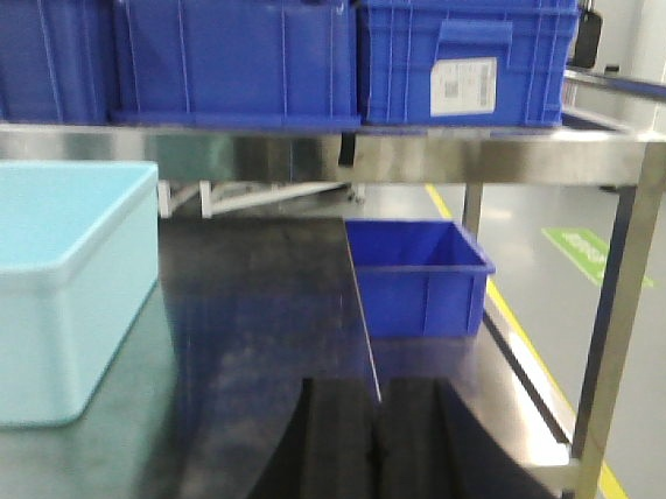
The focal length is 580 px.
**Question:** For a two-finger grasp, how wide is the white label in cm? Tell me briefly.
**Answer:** The width of the white label is 9.2cm.

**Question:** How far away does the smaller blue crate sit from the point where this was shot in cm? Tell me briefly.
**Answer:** In this image, the depth of the smaller blue crate is roughly 117.2cm.

